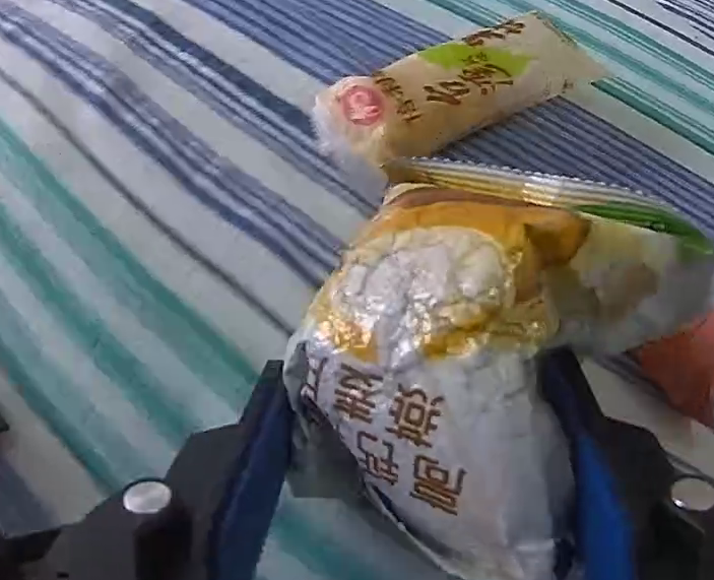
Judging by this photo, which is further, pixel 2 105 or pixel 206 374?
pixel 2 105

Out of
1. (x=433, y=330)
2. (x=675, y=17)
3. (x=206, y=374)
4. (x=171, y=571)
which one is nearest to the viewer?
(x=171, y=571)

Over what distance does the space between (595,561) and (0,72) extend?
9.66 inches

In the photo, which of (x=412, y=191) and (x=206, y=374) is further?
(x=206, y=374)

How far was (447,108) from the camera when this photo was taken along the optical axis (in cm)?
17.5

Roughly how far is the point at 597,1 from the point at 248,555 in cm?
25.4

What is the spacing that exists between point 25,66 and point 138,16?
4.9cm

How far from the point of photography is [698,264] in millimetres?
107

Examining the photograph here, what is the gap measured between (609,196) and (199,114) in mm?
137

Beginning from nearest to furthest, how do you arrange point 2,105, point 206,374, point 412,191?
point 412,191 → point 206,374 → point 2,105

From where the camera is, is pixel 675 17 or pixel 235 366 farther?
pixel 675 17

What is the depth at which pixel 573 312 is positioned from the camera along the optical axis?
10.6 cm

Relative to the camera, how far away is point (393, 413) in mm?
98

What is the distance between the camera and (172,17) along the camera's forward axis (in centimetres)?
22.0

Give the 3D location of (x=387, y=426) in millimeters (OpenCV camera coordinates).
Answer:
(5, 22, 99)

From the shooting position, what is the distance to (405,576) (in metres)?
0.128

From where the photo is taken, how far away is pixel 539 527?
0.091 metres

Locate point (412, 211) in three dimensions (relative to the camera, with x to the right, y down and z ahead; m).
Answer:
(0.010, -0.014, 0.114)

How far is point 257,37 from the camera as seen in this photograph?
8.39 inches

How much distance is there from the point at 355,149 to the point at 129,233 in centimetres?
6.9

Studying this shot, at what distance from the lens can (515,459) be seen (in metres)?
0.091

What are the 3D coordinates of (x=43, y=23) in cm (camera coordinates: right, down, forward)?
(-13.4, -10.6, 21.9)

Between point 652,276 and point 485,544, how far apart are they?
0.187 feet
